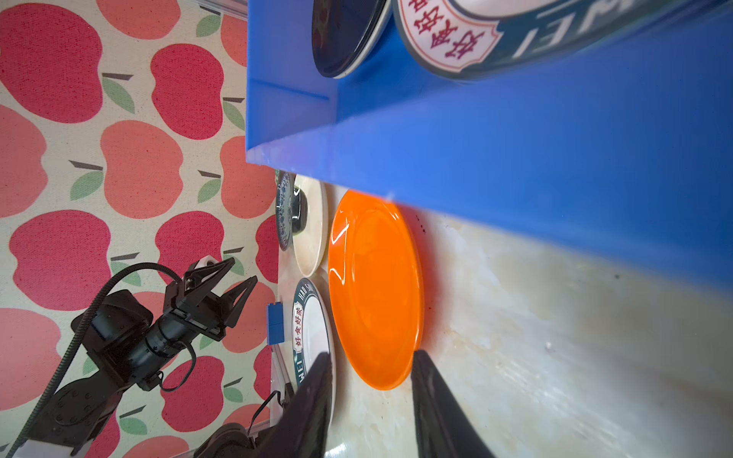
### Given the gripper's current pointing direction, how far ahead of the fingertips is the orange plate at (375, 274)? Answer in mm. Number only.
113

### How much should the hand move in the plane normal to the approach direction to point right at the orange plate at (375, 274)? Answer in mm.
right 7, then down 49

